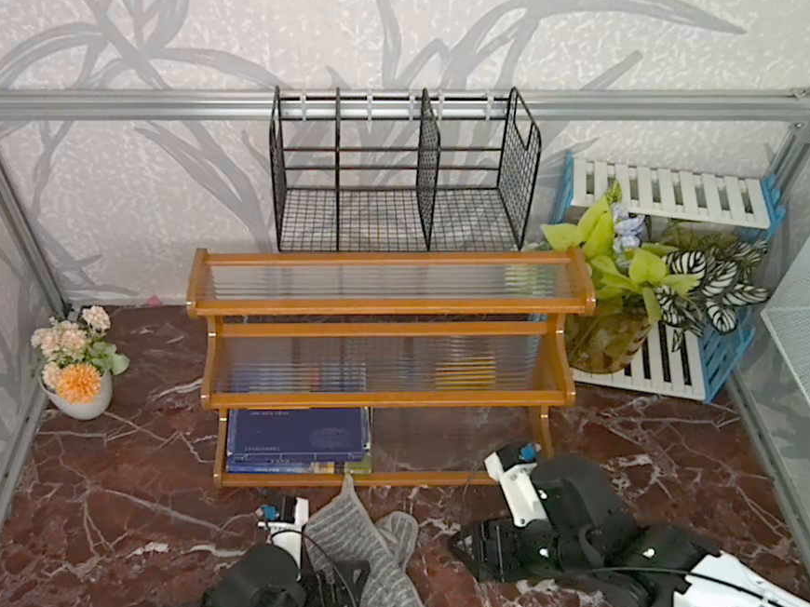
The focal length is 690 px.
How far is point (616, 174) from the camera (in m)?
1.026
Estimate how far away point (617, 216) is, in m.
0.937
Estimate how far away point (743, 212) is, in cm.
97.4
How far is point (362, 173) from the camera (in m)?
1.073
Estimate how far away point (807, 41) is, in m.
0.917
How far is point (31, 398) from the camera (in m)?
1.161
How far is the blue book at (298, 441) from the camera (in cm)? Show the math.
Endpoints: (224, 441), (372, 441)
Actual size ~ 21.6 cm
Apparent size = 372 - 224 = 148 px
Distance = focal length * actual size / apparent size = 690 * 21.6 / 148 = 100.7 cm
